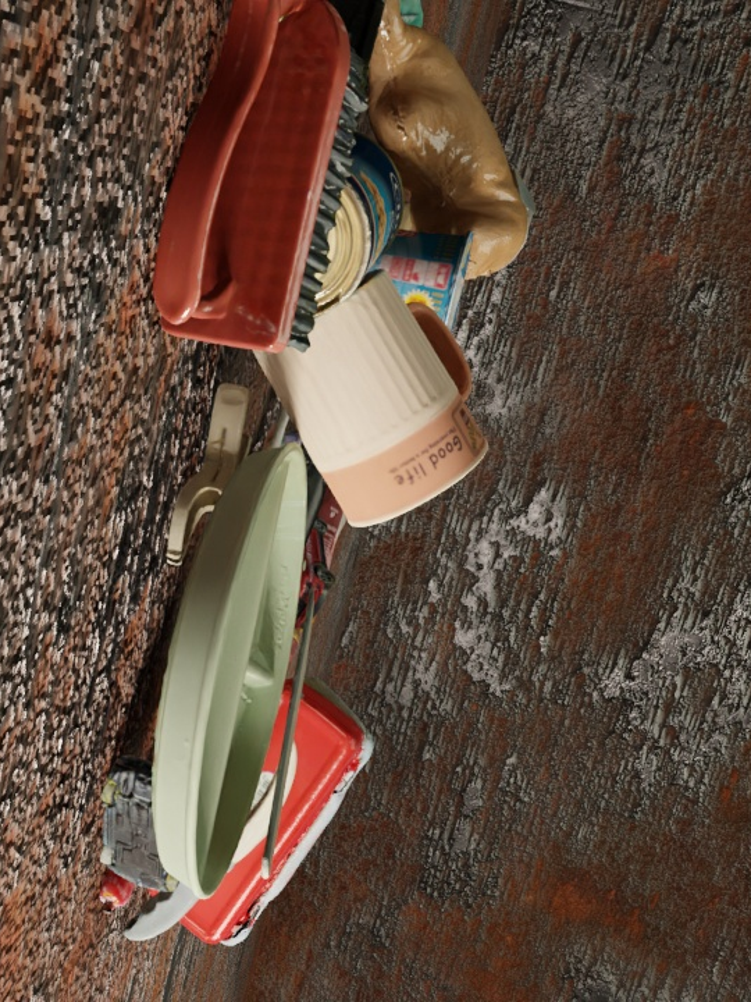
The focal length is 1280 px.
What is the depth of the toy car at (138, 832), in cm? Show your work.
Opposite edges: (122, 757), (146, 888)
Physical span ~ 7.4 cm
Apparent span = sqrt((146 - 122)**2 + (888 - 757)**2) = 133 px
Depth = focal length * physical span / apparent span = 1280 * 7.4 / 133 = 71.2 cm
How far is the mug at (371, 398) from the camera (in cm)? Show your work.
Opposite edges: (319, 312), (430, 499)
Physical span ~ 11.3 cm
Apparent span = sqrt((430 - 319)**2 + (499 - 312)**2) = 217 px
Depth = focal length * physical span / apparent span = 1280 * 11.3 / 217 = 66.7 cm
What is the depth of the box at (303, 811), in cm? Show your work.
Opposite edges: (331, 691), (211, 944)
Physical span ~ 20.3 cm
Apparent span = sqrt((331 - 211)**2 + (944 - 691)**2) = 280 px
Depth = focal length * physical span / apparent span = 1280 * 20.3 / 280 = 92.8 cm
